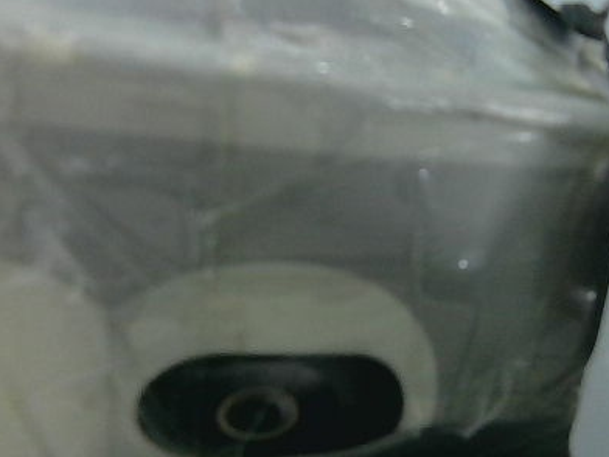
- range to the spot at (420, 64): 9.6 cm
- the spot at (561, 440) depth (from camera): 10.8 cm
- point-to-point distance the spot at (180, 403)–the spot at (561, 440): 5.8 cm
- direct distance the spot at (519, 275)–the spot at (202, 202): 4.5 cm
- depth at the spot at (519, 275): 10.1 cm
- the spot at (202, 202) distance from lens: 9.3 cm
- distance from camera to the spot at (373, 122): 8.9 cm
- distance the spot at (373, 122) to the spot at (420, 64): 1.3 cm
